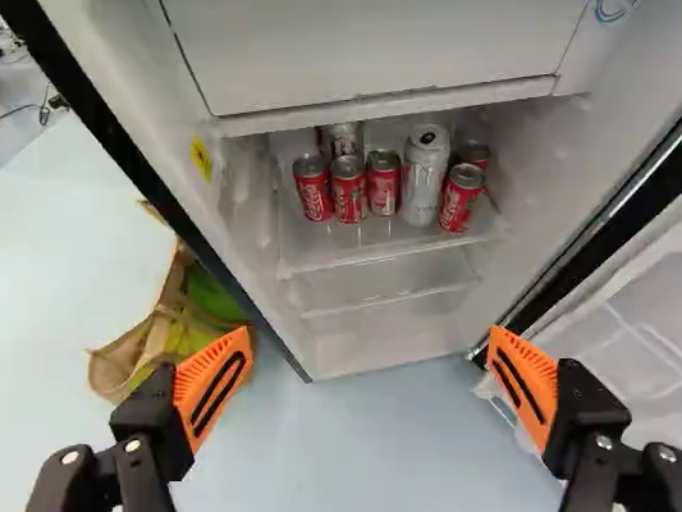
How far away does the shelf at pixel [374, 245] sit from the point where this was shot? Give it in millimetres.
490 mm.
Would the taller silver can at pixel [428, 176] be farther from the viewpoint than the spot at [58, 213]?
No.
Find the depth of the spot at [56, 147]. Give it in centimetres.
144.7 cm.
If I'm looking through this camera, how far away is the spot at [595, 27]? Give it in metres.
0.258 m.
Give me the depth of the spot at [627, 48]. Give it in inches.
10.2 in.
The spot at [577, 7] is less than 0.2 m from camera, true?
No.
